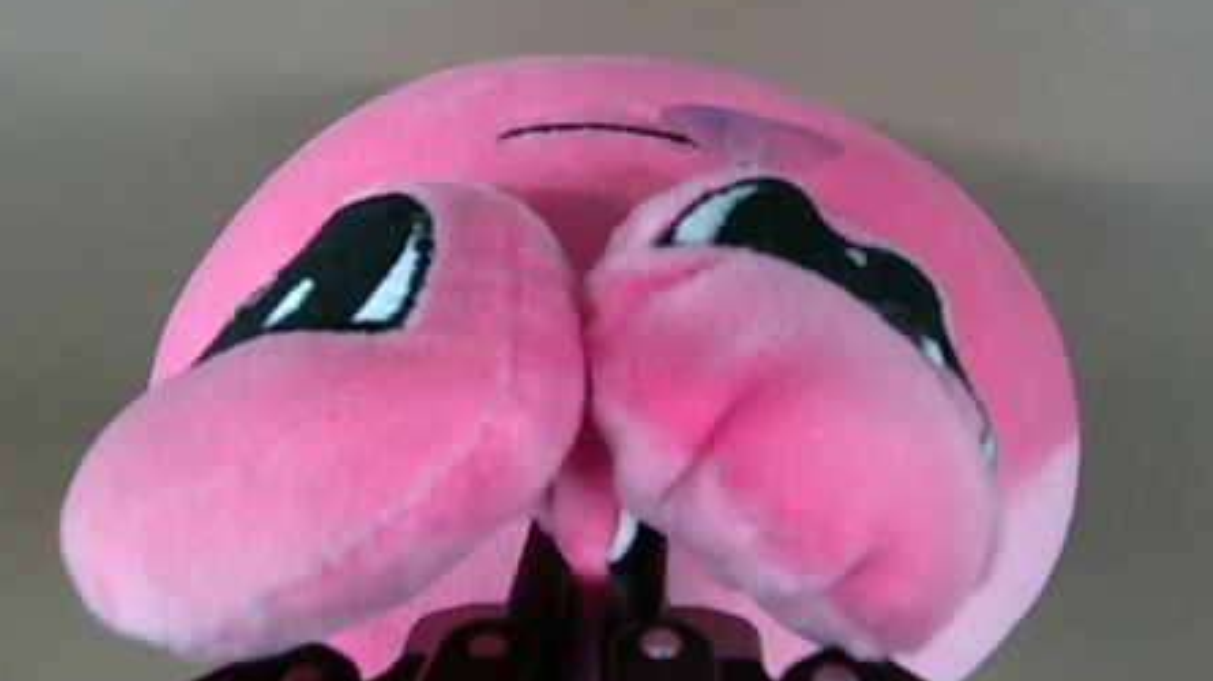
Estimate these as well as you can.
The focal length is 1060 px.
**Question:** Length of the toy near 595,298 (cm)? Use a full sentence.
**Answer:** Physically, the toy near 595,298 is about 16.3 centimeters in length.

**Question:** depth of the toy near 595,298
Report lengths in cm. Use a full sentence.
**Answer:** The distance from the camera to the toy near 595,298 is 12.9 centimeters.

